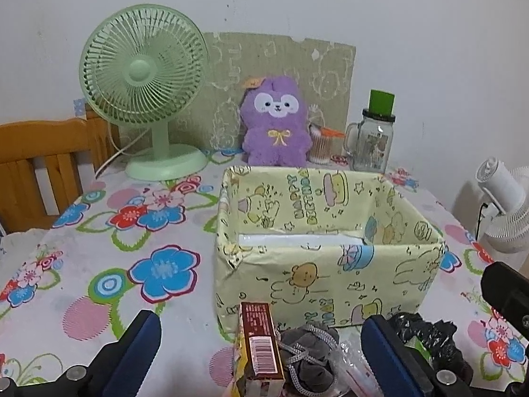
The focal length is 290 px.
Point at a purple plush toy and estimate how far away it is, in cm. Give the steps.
Location: (273, 110)
Edges: (244, 124), (307, 120)
Size in the image = √((307 − 244)² + (124 − 120)²) = 63 px
Real size ≈ 12.8 cm
Depth = focal length × real size ÷ size in the image = 290 × 12.8 ÷ 63 = 58.9 cm
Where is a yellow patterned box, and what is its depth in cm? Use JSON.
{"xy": [339, 284], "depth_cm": 22.0}
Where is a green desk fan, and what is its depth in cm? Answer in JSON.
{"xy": [144, 61], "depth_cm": 35.5}
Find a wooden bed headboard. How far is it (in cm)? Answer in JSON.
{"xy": [15, 196], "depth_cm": 65.1}
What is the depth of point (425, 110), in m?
0.633
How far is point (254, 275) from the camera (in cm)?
20.3
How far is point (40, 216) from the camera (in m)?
0.707
